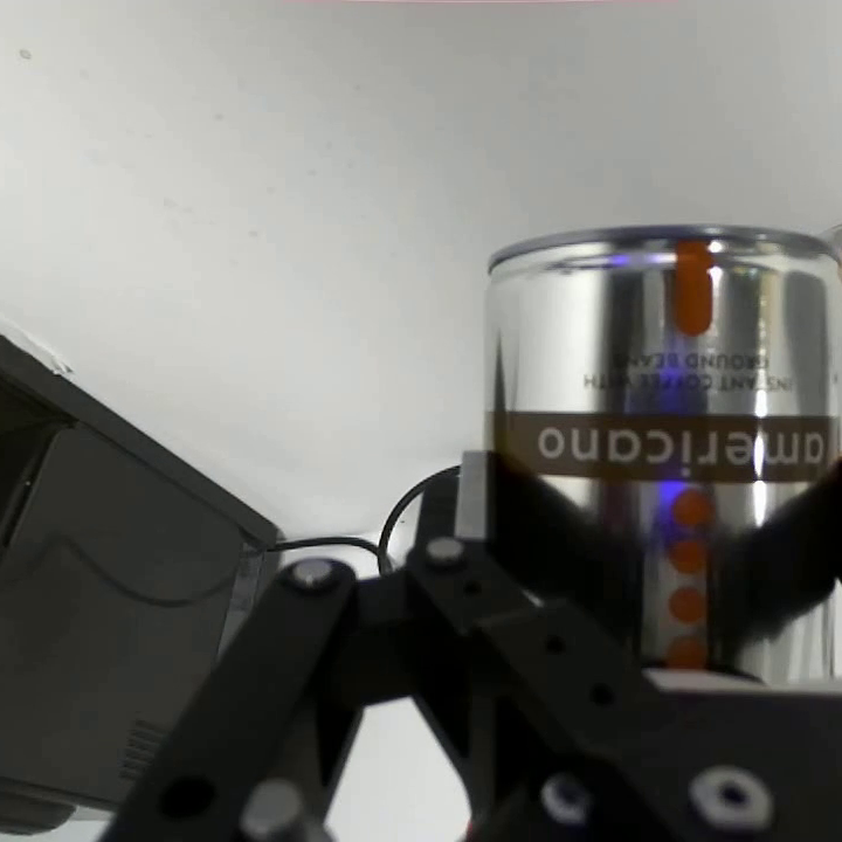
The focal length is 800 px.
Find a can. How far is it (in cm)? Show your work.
Location: (664, 323)
Opposite edges: (487, 446), (835, 457)
Size in pixels = √((835 − 487)² + (457 − 446)²) = 348 px
Real size ≈ 6.6 cm
Distance from the camera = focal length × real size / size in pixels = 800 × 6.6 / 348 = 15.2 cm
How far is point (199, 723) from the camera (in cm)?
8.9
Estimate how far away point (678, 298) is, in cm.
13.8
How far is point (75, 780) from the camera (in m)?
0.479
